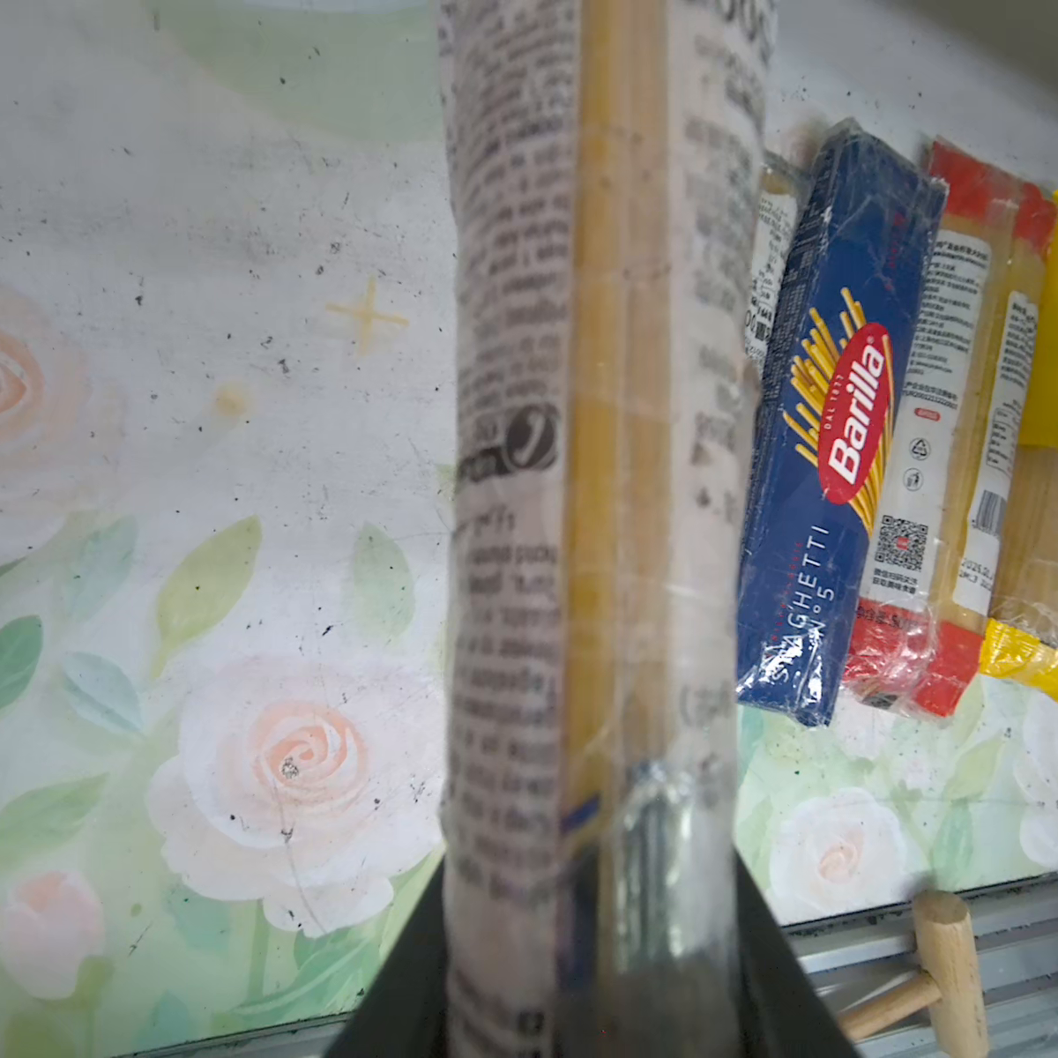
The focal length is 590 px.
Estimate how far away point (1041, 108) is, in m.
0.377
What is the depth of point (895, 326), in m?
0.287
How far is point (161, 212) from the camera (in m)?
0.237
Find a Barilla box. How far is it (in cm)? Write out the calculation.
Location: (849, 299)
Edge pixels: (762, 707), (885, 143)
Size in pixels = √((885 - 762)² + (707 - 143)²) = 577 px
Actual size ≈ 26.3 cm
Distance = focal length · actual size / size in pixels = 590 · 26.3 / 577 = 26.9 cm
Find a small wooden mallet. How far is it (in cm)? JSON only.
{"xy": [942, 986], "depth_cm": 31.3}
